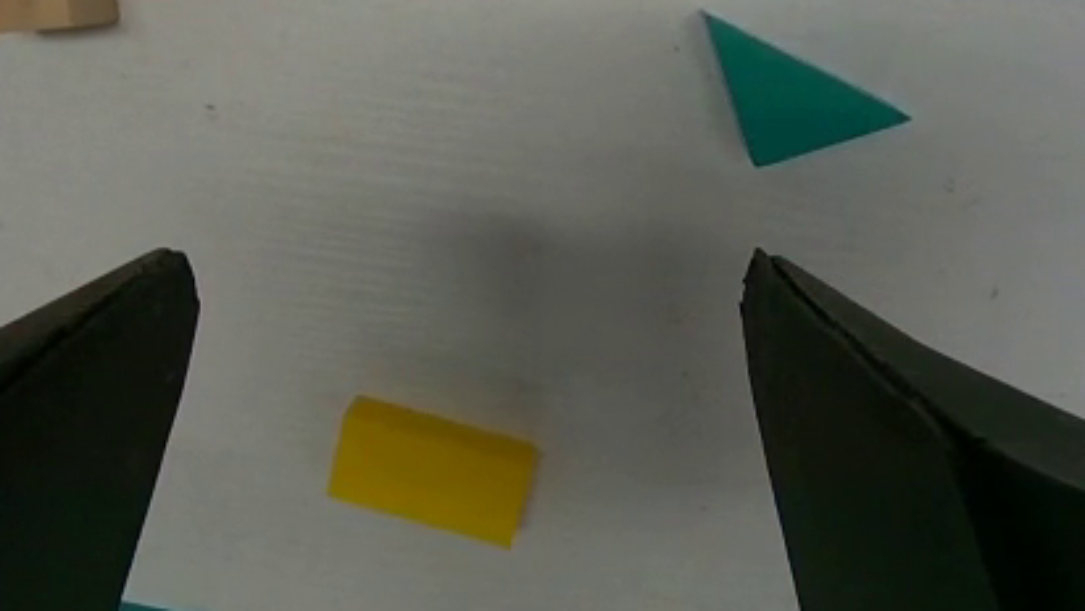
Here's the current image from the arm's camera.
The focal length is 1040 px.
### If a robot asked for the rightmost of the yellow block near (409, 464) and the green block near (793, 109) picked the yellow block near (409, 464), did it make a mistake?
yes

### Moving sideways, through which edge could the green block near (793, 109) leave the frame only after the longer trip: left or right?
left

